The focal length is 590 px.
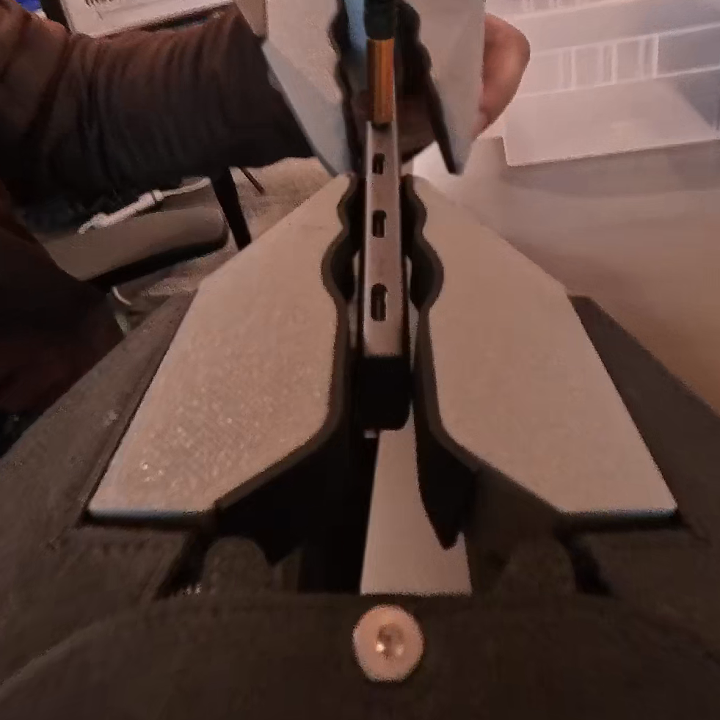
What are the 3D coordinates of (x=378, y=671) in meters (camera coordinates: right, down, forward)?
(0.002, 0.025, 0.058)

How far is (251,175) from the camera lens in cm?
216.8

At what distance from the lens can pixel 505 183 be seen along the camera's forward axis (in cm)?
36.6

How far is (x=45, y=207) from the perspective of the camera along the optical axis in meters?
0.443

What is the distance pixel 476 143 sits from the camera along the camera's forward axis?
41.5 centimetres

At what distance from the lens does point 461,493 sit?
7.6 cm

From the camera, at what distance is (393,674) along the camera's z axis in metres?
0.059

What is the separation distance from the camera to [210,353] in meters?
0.086

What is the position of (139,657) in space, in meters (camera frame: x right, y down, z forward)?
(-0.018, 0.023, 0.056)

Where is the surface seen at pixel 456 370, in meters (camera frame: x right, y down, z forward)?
(0.014, 0.000, 0.083)

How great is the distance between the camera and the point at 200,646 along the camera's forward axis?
5.6cm

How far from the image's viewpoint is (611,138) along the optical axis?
0.352 m
